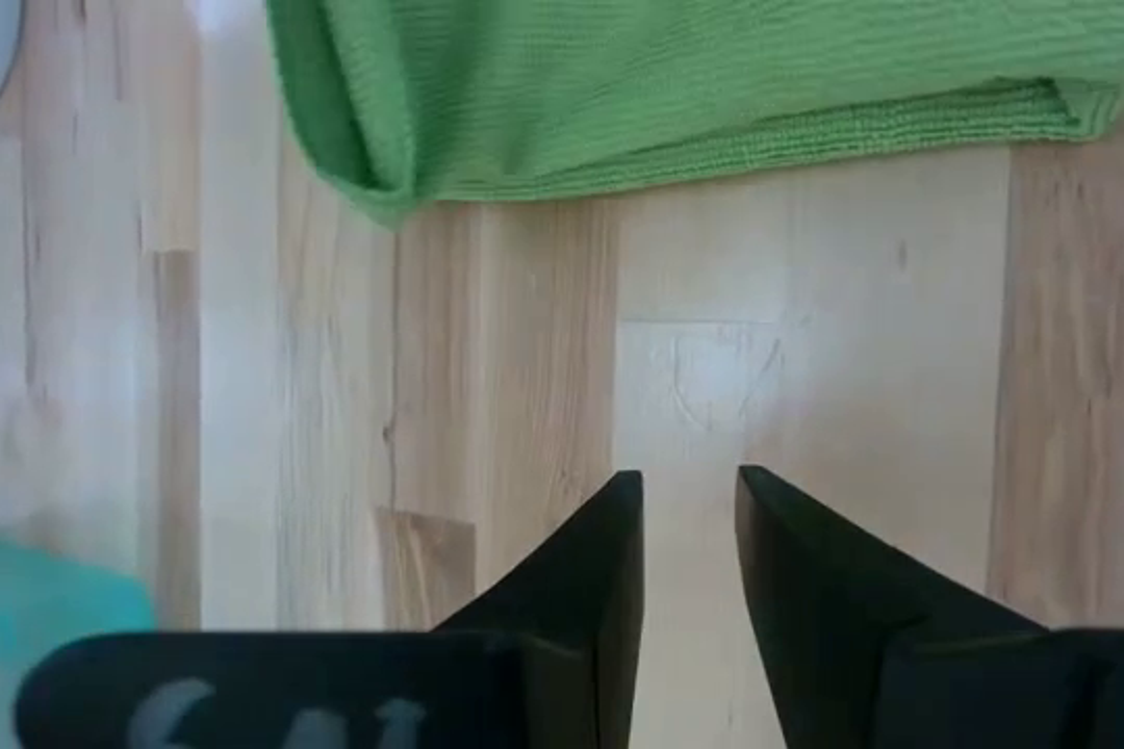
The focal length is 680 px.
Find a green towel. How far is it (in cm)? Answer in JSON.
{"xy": [471, 100], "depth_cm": 17.2}
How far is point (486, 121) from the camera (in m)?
0.173
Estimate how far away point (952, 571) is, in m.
0.151
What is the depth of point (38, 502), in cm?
31.7
